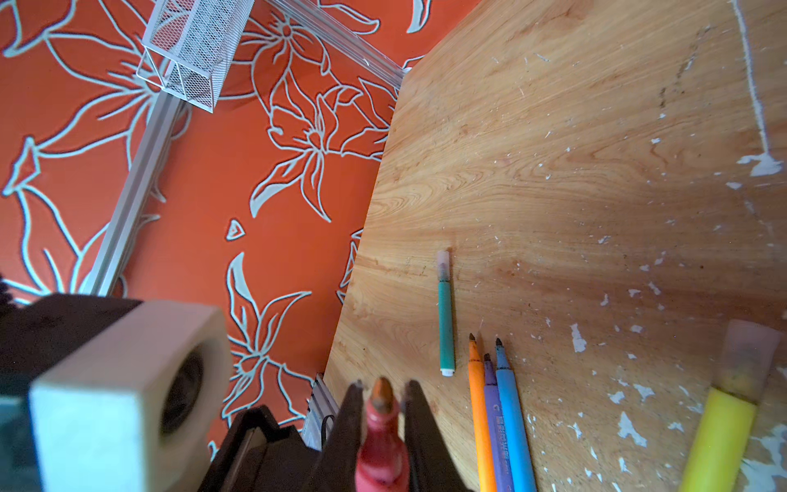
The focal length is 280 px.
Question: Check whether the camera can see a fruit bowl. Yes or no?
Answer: no

